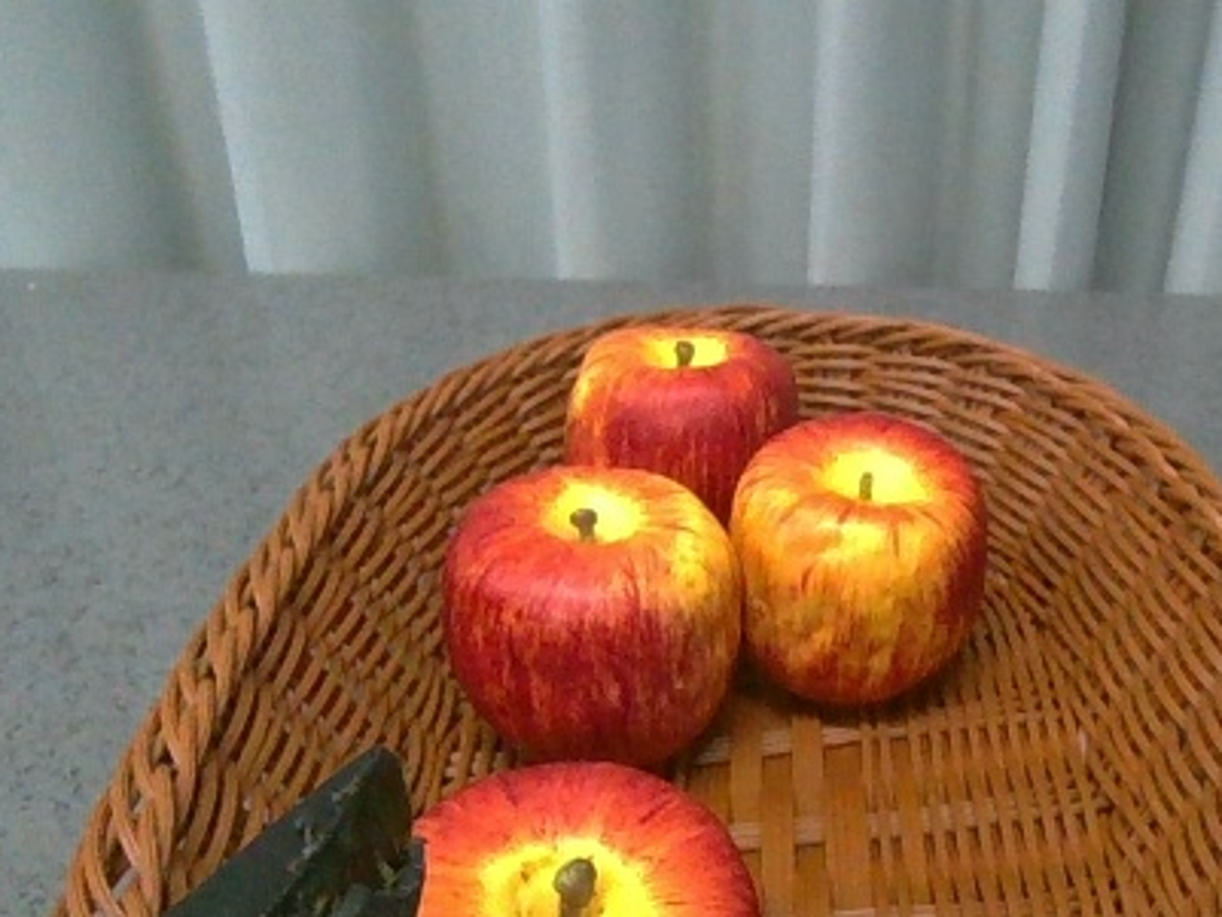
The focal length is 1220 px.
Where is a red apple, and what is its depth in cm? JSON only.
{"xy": [589, 577], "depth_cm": 26.4}
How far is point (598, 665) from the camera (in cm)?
26.2
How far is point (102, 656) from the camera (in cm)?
35.6
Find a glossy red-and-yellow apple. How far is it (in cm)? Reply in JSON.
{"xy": [860, 510], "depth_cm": 29.2}
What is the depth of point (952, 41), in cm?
60.9
